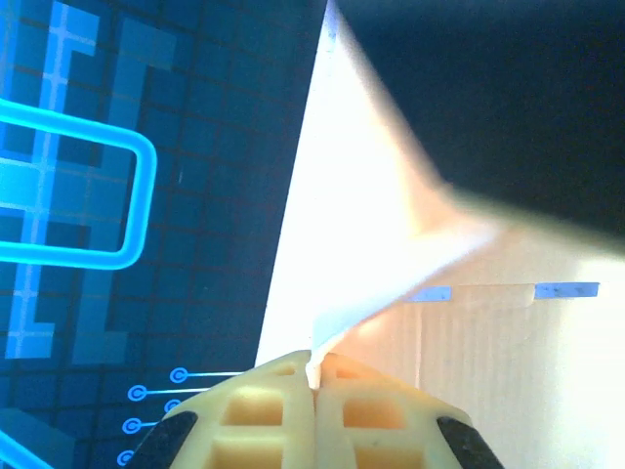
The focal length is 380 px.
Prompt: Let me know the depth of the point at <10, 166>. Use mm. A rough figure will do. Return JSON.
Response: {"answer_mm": 313}

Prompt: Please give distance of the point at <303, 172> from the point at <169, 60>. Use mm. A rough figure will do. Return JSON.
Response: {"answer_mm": 166}

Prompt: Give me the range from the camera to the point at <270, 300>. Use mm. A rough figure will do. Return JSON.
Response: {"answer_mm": 433}

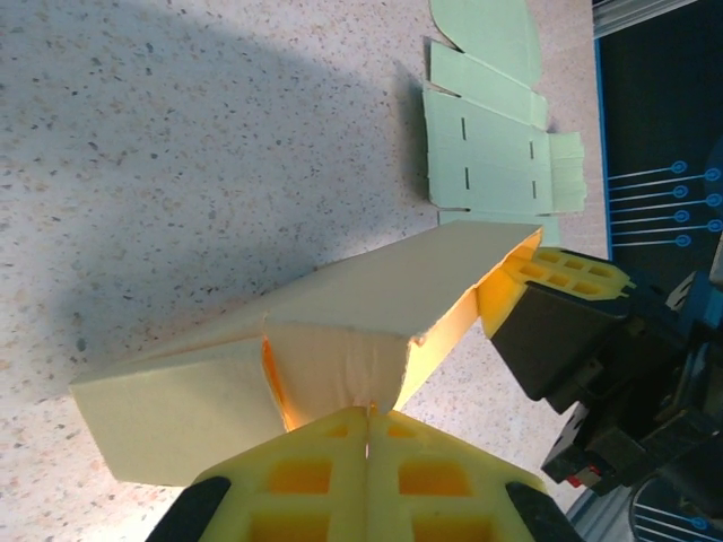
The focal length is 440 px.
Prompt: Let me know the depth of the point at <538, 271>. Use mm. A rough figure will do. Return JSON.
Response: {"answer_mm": 198}

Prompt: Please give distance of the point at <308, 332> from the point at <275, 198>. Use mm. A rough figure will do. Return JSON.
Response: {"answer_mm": 164}

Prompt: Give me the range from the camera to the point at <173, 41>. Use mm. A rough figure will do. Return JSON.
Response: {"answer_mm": 218}

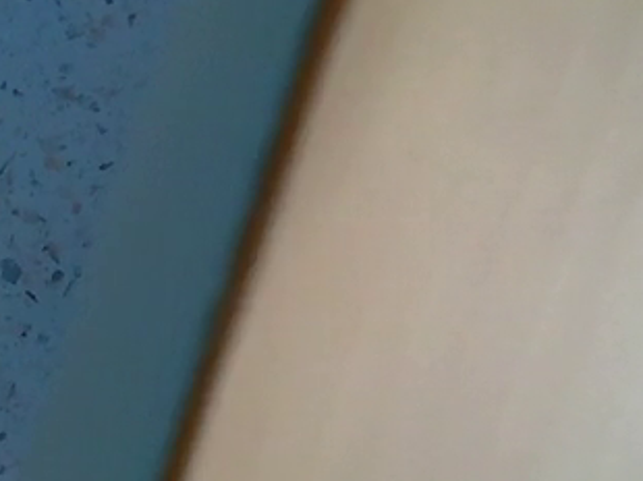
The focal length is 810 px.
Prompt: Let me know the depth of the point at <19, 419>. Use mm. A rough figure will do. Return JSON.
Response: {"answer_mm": 158}

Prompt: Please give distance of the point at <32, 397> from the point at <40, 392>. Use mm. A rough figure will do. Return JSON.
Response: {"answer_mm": 2}

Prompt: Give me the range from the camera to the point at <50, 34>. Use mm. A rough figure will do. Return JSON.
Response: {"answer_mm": 164}

